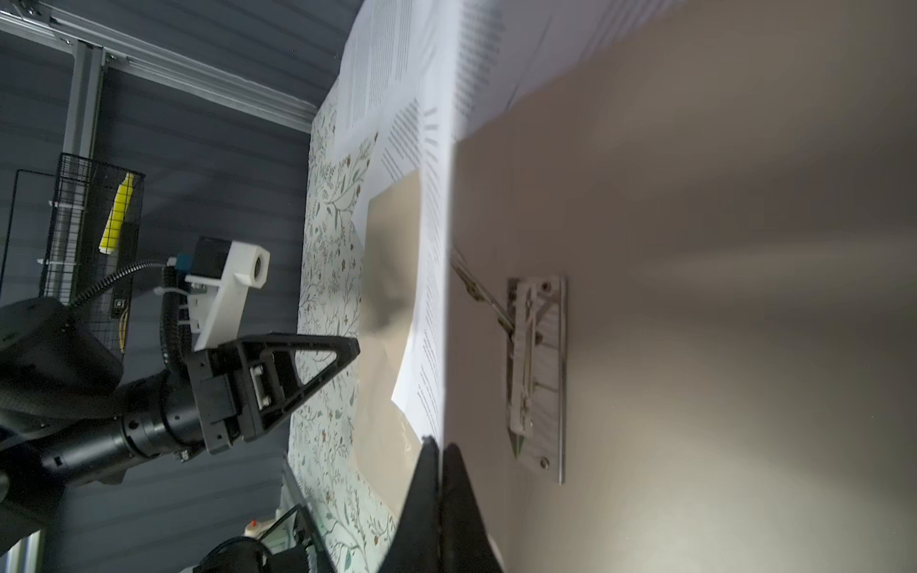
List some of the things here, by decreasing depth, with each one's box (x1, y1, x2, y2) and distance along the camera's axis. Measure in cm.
1. black wire basket: [39, 153, 145, 359], 55.5 cm
2. yellow plastic object: [99, 172, 135, 255], 46.5 cm

